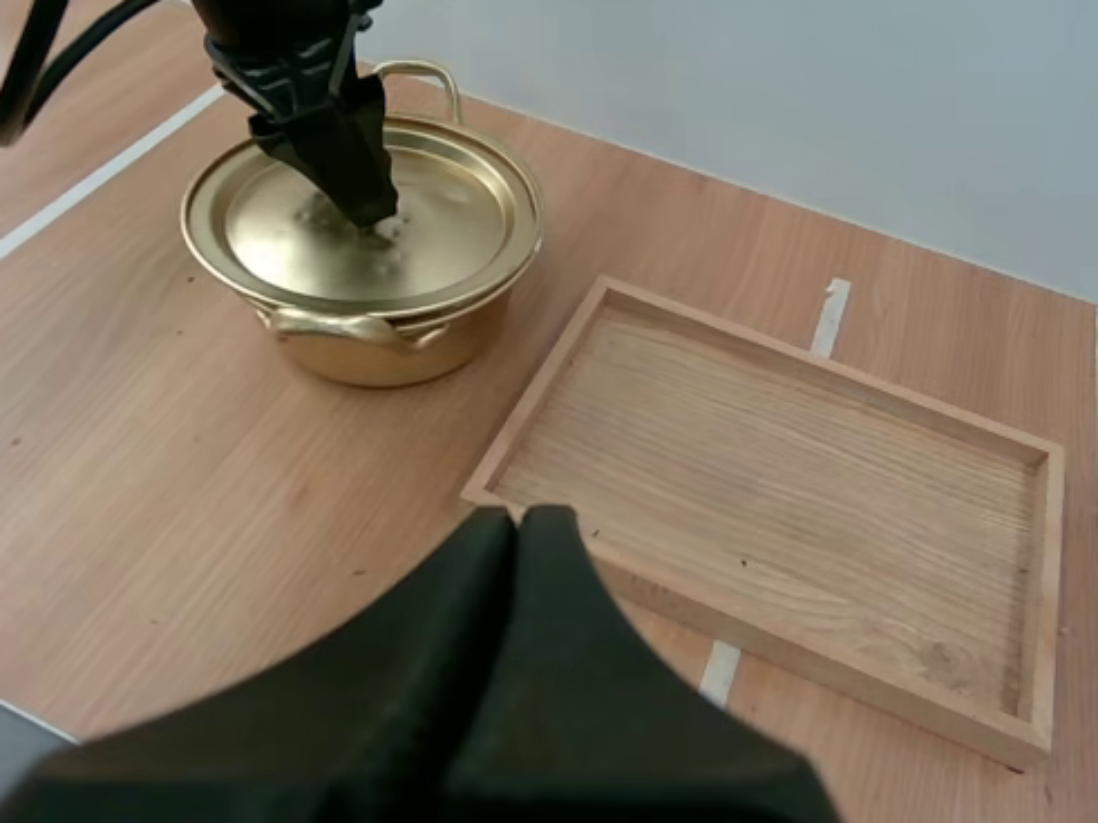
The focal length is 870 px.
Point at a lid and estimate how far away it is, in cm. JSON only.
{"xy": [260, 224], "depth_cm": 41.8}
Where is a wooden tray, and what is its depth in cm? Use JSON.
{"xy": [855, 531], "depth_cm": 40.9}
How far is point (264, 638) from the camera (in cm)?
35.4
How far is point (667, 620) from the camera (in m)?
0.378
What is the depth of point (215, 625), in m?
0.356
